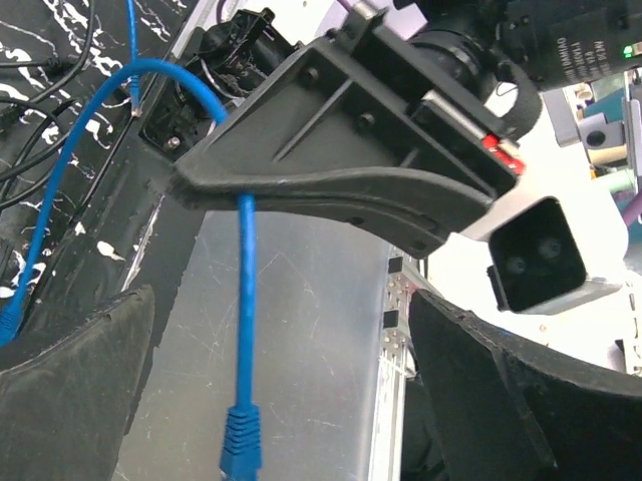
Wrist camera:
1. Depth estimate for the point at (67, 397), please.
0.087 metres.
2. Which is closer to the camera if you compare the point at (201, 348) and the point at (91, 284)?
The point at (91, 284).
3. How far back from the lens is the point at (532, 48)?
0.207 metres.
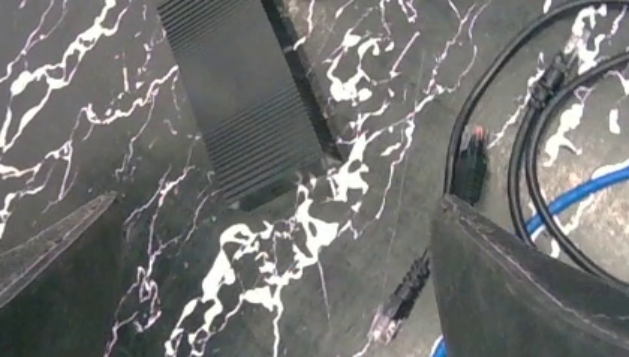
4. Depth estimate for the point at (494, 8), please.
0.350 metres.
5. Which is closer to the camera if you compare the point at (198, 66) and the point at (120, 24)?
The point at (198, 66).
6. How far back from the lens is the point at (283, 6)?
0.397 metres.
